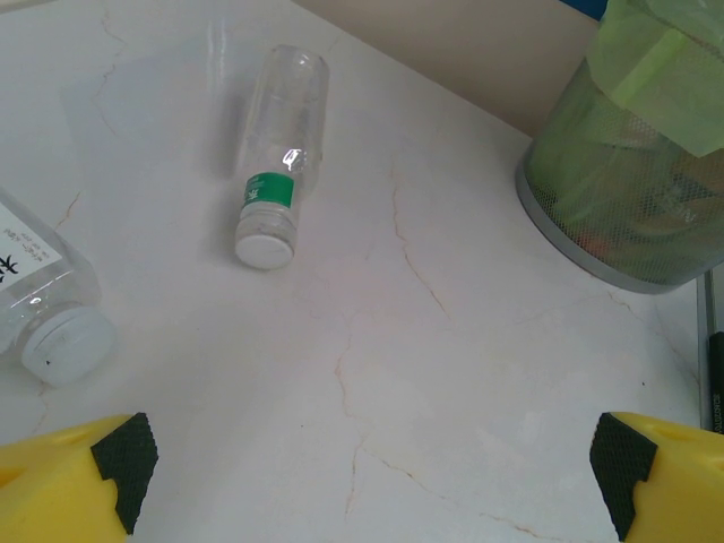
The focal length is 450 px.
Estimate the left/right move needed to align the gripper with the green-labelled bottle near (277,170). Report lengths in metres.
Measured sideways from the fingers, the position of the green-labelled bottle near (277,170) is 0.06 metres left.

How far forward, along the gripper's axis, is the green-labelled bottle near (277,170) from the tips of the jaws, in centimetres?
Looking down the gripper's axis, the fingertips are behind the green-labelled bottle near (277,170) by 24 centimetres.

